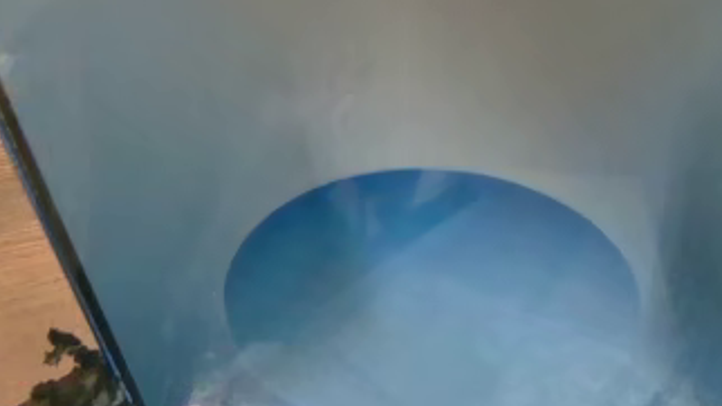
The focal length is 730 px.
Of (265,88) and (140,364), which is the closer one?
(265,88)

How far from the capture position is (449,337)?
79 mm

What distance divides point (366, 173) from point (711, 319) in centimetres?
3.9

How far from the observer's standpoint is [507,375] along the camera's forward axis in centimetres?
8.1

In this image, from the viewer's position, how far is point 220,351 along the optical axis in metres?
0.086

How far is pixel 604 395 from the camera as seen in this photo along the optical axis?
3.19 inches

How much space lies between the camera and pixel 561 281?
0.072 metres

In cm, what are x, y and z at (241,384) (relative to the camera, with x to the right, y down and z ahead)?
(-1.4, 2.1, 8.9)

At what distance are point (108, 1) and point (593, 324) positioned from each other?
2.16 inches

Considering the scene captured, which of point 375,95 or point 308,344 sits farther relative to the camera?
point 308,344

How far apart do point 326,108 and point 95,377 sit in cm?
5.1

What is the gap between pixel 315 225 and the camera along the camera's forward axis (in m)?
0.072

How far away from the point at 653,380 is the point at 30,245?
0.587ft

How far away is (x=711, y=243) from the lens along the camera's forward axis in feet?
0.217

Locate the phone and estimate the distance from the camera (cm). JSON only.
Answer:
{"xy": [429, 187], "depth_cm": 6.7}

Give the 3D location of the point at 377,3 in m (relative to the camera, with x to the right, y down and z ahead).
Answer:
(0.001, -0.016, 0.056)

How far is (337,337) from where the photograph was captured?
0.269ft

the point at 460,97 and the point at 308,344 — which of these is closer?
the point at 460,97
